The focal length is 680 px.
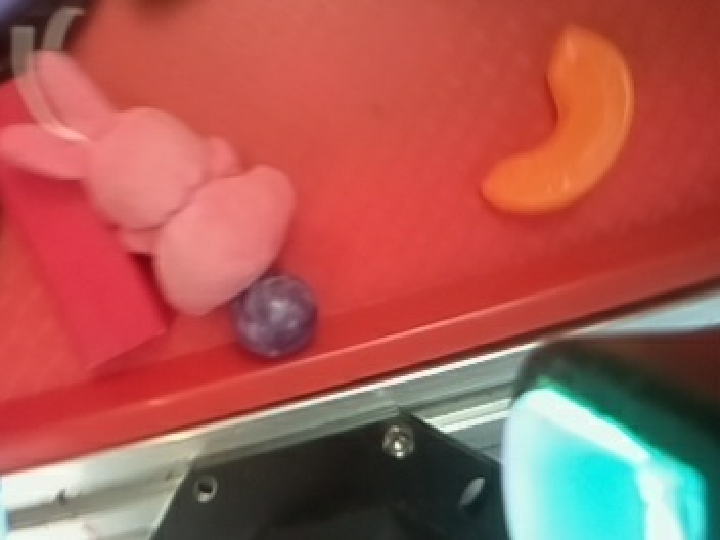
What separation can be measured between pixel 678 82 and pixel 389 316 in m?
0.122

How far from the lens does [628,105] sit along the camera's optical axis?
0.210m

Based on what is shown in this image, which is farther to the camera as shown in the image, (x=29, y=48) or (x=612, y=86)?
(x=612, y=86)

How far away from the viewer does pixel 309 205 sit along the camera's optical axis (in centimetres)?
21.6

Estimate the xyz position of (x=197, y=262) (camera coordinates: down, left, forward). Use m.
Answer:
(-0.002, 0.043, 0.179)

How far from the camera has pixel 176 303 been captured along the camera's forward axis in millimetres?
188

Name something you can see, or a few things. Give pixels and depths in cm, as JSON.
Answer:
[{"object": "small glossy orange crescent", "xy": [565, 125], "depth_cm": 21.5}]

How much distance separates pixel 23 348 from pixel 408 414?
12.3 centimetres

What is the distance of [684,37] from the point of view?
226 mm

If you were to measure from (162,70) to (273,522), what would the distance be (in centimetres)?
14.2

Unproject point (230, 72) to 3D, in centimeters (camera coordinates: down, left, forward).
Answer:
(-6.3, 4.1, 21.0)

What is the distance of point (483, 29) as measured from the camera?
0.218 meters

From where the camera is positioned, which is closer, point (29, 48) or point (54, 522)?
point (29, 48)

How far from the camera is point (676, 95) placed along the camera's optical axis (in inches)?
8.95

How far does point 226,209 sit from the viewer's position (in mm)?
180

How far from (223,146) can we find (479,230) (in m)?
0.087

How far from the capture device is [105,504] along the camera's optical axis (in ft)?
0.686
